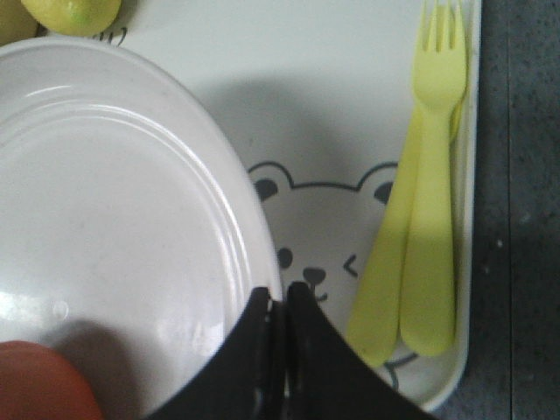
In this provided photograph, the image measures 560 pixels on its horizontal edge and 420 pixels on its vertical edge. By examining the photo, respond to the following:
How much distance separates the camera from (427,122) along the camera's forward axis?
201mm

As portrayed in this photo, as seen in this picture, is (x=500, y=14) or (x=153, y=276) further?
(x=500, y=14)

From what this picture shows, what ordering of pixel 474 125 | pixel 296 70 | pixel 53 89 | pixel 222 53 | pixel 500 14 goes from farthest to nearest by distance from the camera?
pixel 222 53, pixel 296 70, pixel 500 14, pixel 474 125, pixel 53 89

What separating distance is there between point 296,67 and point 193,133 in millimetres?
123

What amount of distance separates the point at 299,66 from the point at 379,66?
0.150 ft

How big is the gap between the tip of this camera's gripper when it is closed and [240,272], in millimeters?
28

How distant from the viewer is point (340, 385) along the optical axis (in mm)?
69

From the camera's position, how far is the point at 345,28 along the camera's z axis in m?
0.243

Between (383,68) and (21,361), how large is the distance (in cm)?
20.4

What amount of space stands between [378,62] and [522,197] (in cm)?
9.8

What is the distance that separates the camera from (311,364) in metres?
0.076

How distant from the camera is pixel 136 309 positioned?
152 mm

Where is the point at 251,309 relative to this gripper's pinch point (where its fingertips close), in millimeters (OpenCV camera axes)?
(-9, -7, -19)

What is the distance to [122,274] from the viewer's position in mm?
156

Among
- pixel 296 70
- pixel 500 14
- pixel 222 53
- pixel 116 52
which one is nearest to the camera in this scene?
pixel 116 52

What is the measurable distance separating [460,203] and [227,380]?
0.487ft

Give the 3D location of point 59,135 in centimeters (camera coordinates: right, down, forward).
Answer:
(-8.6, -2.6, 17.2)

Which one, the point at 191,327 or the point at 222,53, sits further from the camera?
the point at 222,53

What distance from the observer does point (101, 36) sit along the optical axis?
318mm

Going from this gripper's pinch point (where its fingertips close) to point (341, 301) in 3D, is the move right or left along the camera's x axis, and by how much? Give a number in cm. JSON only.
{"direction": "right", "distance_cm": 2.8}

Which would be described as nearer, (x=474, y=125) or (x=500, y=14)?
(x=474, y=125)

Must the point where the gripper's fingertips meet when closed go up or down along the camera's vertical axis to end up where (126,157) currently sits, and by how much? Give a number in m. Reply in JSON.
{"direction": "up", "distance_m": 0.048}

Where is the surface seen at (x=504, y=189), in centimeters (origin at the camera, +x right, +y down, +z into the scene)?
(10.2, -0.5, 19.6)

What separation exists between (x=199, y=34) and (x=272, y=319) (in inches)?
9.29

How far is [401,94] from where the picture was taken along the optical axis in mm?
221

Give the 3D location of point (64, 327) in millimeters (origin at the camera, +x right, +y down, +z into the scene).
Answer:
(-78, 47, 160)

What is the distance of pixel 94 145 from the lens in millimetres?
166
